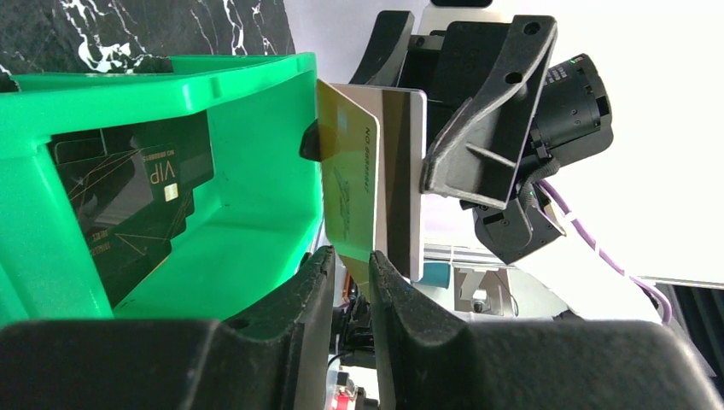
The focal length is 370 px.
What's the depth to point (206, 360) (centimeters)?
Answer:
Approximately 3.4 cm.
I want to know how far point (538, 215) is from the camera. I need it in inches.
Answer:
Approximately 11.8 in.
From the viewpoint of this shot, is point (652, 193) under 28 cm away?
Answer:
No.
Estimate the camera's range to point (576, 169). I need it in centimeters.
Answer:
Approximately 55.6 cm.
